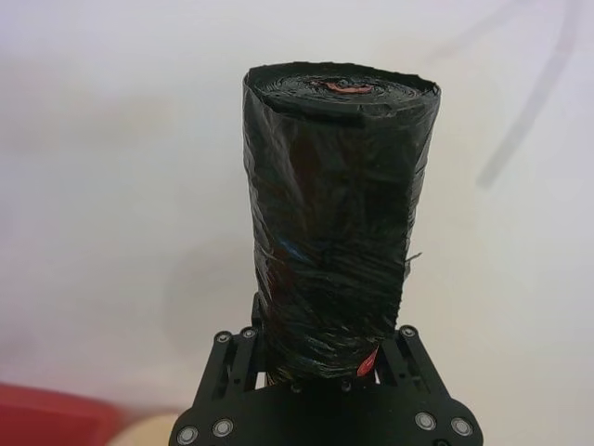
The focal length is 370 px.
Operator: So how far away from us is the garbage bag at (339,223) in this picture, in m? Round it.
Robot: Approximately 0.09 m.
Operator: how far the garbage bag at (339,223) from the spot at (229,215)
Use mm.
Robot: approx 148 mm
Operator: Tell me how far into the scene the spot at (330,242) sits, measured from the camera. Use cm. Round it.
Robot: 9 cm or so.
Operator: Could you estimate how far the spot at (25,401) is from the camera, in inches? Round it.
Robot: It's 11 in away.
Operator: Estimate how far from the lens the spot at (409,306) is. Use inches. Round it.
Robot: Depth: 10 in.
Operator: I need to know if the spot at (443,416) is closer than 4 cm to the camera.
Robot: no
